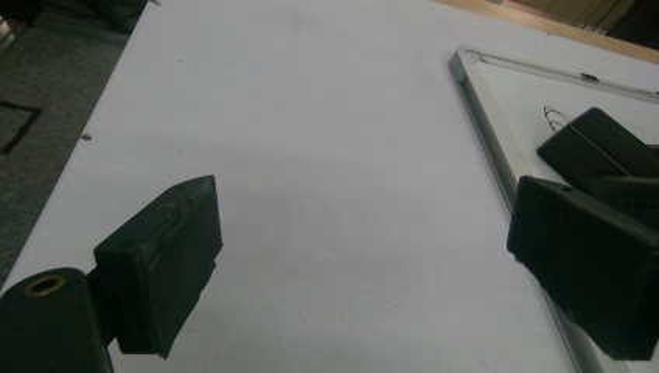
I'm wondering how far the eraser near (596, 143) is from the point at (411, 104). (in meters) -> 0.118 m.
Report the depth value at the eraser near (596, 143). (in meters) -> 0.211 m.
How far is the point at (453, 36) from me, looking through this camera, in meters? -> 0.326 m.
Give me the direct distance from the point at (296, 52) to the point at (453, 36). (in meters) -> 0.174 m.
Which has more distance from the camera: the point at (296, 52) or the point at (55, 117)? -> The point at (55, 117).
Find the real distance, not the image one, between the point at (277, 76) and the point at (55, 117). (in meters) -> 1.000 m.
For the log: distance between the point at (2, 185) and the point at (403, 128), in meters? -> 0.970 m.
